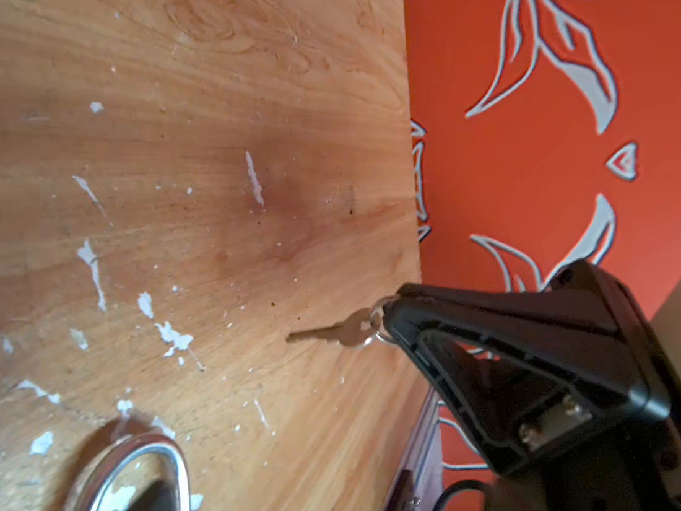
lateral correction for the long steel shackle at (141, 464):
Left.
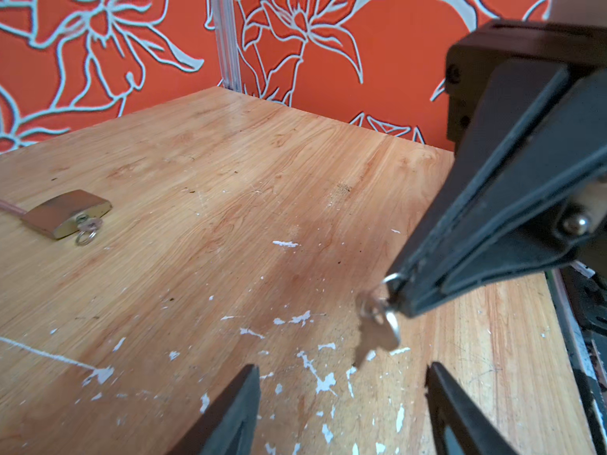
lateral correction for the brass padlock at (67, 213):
Left.
